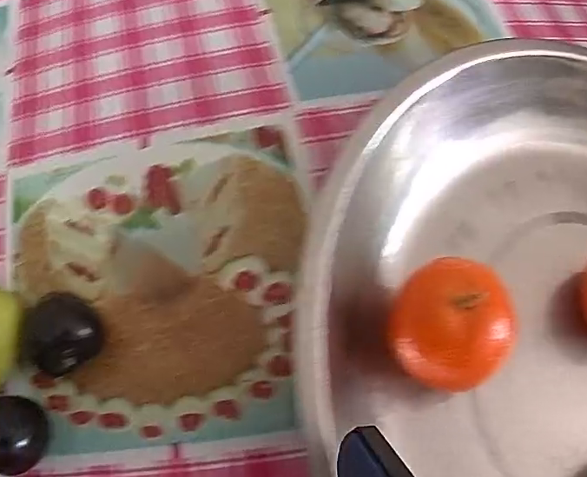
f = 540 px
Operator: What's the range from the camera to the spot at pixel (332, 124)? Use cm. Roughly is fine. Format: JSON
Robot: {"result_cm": 21}
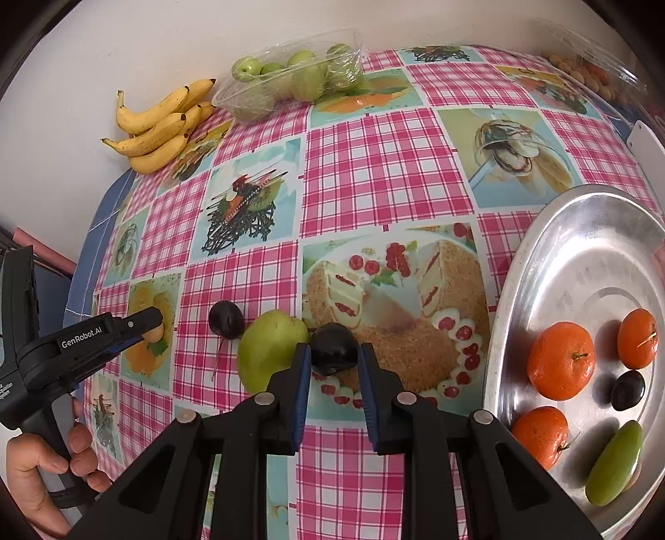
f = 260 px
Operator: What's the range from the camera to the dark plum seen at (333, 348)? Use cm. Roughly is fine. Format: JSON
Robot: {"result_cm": 12}
